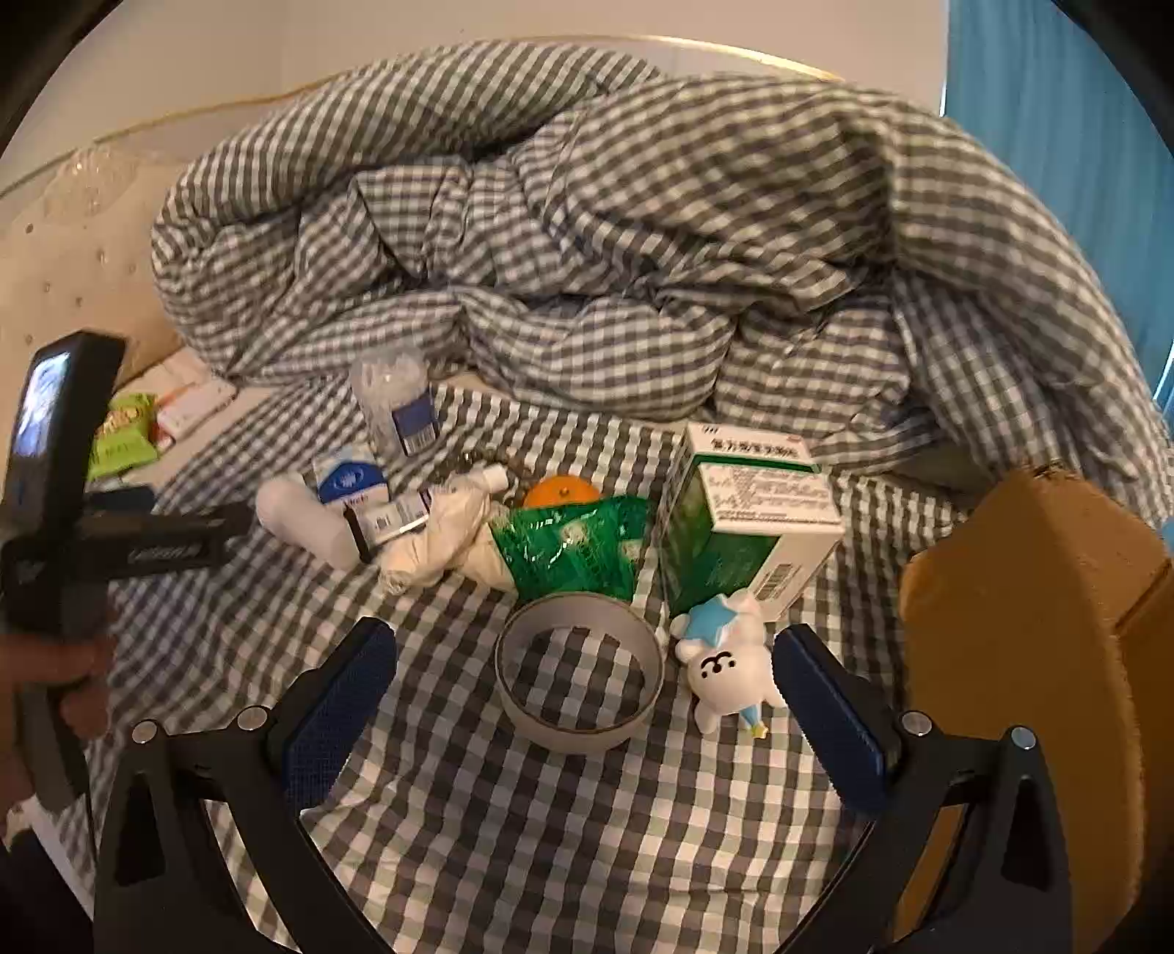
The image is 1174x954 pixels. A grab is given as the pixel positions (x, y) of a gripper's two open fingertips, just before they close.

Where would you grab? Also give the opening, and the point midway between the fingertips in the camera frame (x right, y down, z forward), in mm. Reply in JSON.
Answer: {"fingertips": [[628, 682], [677, 685]], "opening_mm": 26, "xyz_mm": [34, 99, 219]}

